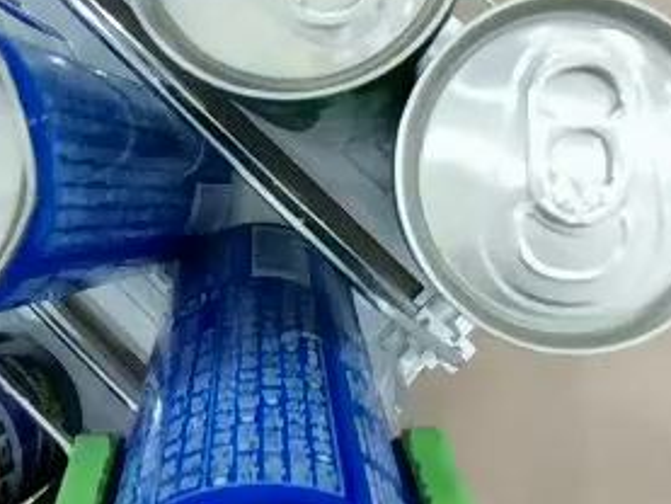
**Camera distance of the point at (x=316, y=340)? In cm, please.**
Around 15.3 cm.

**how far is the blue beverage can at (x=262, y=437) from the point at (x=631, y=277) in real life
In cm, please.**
Around 5.8 cm.

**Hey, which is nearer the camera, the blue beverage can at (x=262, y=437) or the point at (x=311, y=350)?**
The blue beverage can at (x=262, y=437).

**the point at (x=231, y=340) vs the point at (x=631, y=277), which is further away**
The point at (x=231, y=340).

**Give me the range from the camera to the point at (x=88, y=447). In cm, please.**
Around 13.9 cm.

